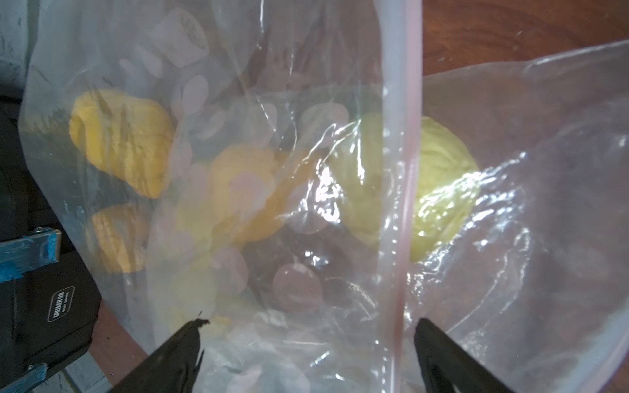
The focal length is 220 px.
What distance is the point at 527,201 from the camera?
13.2cm

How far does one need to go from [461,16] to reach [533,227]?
0.12 meters

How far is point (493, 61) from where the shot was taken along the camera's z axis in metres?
0.13

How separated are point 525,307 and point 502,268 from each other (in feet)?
0.09

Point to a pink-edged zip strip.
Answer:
[398, 204]

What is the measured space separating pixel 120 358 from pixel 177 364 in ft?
1.62

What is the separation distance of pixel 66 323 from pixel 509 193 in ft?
1.81

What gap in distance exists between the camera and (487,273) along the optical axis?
148 mm

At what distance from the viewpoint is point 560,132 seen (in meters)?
0.12

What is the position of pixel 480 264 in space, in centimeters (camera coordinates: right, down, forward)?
(11.5, 4.0, 14.8)

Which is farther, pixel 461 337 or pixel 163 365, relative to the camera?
pixel 461 337

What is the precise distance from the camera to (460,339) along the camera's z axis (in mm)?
162

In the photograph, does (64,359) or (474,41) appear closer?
(474,41)

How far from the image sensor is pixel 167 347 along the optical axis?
7.4 centimetres

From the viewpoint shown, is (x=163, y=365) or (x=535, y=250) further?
(x=535, y=250)

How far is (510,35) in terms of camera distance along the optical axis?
0.12 meters

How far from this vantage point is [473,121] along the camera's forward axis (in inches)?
5.30

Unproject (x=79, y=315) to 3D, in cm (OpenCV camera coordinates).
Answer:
(-36.2, 16.6, 34.4)
